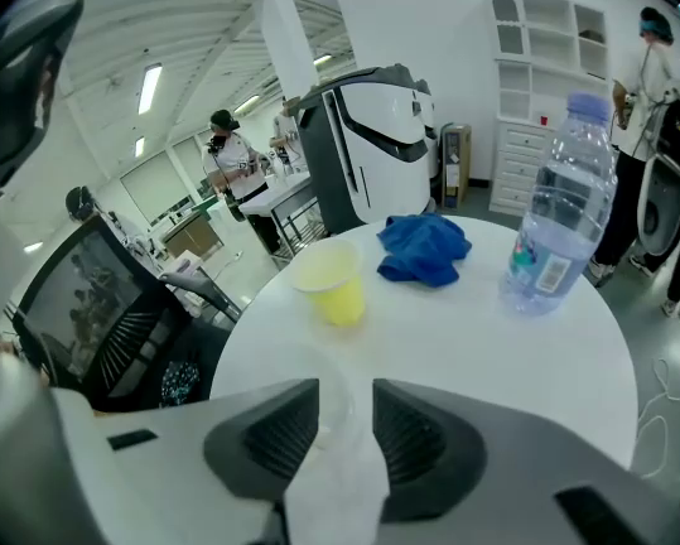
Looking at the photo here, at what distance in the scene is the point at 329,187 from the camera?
3.671 feet

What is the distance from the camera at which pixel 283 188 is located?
1402 mm

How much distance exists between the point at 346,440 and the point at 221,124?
192.1 cm

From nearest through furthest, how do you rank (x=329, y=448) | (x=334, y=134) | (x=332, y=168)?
(x=329, y=448), (x=334, y=134), (x=332, y=168)

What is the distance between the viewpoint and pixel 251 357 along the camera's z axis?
20.2cm

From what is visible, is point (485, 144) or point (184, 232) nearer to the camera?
point (485, 144)

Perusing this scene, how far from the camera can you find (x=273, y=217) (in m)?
1.312

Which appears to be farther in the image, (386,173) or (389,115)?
(386,173)

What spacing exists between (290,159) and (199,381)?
7.763ft

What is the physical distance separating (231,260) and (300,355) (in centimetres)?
265.0

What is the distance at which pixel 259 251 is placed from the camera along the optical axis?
7.683 ft

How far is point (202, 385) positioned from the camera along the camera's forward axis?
1.301 feet

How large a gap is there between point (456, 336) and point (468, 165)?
1990 mm

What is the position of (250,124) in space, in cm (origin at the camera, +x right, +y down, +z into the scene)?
(-243.5, -406.7, 421.3)

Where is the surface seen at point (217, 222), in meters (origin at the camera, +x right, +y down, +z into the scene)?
(-2.486, -1.040, 3.450)

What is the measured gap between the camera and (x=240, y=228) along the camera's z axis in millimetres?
3198

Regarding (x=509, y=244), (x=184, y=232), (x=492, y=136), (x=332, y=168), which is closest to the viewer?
(x=509, y=244)

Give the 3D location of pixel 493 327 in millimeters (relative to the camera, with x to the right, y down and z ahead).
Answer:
(146, 50, 144)

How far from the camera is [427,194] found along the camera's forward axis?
1133mm

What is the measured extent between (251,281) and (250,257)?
20.82 inches

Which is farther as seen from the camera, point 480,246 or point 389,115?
point 389,115

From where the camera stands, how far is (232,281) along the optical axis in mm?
1992

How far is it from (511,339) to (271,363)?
24.3cm
